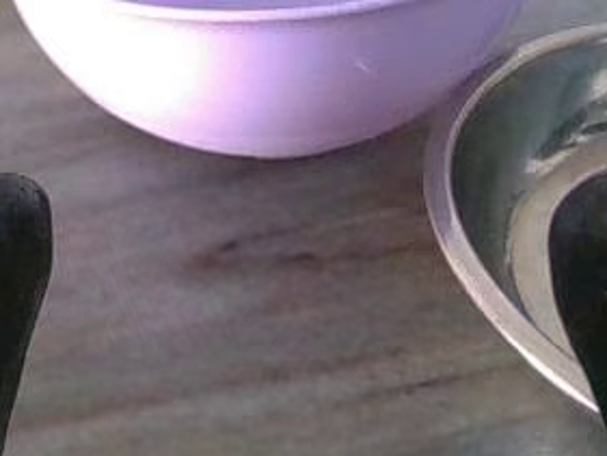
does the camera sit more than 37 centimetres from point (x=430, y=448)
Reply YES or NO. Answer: NO
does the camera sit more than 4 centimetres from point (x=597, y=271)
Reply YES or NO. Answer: YES
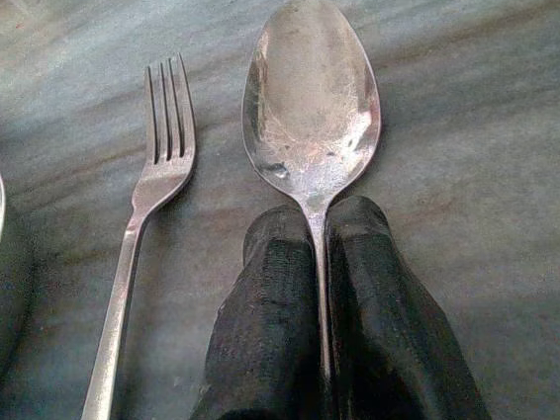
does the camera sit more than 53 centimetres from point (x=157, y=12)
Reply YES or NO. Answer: NO
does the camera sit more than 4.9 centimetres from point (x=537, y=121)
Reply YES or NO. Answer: YES
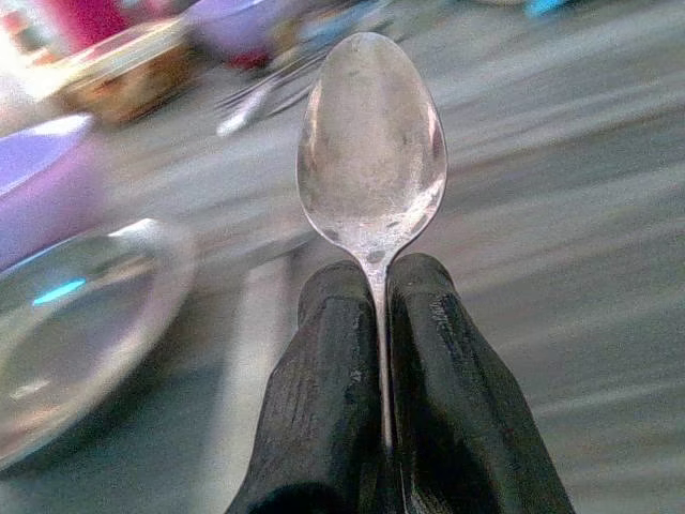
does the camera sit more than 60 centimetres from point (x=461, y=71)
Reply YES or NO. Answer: NO
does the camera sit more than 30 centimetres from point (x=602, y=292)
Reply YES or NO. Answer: NO
